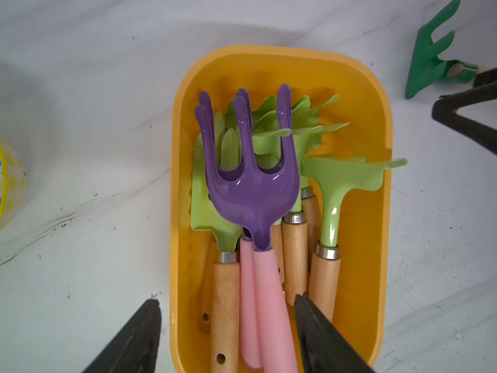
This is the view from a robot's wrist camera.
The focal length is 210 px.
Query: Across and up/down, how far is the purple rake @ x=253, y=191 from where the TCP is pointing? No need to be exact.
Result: Right: 0.02 m and up: 0.02 m.
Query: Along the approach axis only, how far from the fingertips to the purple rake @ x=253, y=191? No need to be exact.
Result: 0.06 m.
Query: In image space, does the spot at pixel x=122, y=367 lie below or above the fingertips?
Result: Below.
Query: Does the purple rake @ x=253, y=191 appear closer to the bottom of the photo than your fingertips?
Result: No.
